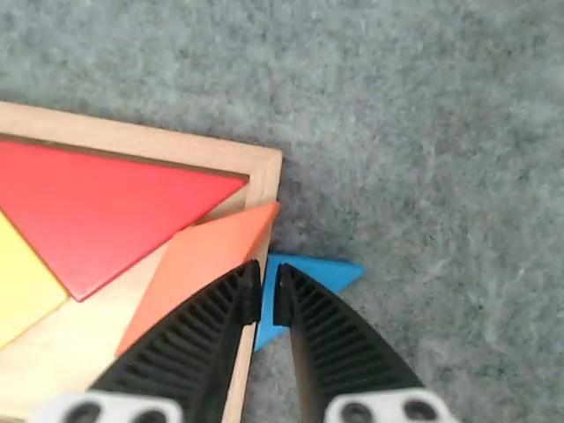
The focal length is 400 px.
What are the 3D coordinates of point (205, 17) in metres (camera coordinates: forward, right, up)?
(0.142, -0.026, 0.067)

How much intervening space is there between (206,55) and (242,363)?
10.9 cm

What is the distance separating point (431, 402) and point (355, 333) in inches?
0.93

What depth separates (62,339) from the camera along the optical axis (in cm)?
14.3

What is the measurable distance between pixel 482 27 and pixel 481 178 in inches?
2.08

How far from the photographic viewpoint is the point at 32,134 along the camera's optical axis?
0.437 ft

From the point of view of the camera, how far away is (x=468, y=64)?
14.2 cm

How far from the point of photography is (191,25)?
0.466ft

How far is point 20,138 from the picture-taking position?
0.437ft

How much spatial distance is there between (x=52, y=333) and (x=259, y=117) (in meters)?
0.107

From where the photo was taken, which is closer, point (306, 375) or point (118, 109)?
point (306, 375)

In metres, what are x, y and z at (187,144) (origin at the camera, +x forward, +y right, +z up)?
(0.133, -0.030, 0.021)

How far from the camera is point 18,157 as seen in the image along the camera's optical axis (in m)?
0.133

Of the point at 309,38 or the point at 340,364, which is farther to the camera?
the point at 309,38

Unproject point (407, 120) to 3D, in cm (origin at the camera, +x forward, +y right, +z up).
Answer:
(14.4, 4.6, 3.1)

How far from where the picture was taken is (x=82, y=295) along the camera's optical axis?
0.442ft

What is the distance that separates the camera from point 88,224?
13.4 cm

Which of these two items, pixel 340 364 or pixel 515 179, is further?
pixel 515 179

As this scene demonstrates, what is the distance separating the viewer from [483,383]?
15.0 cm
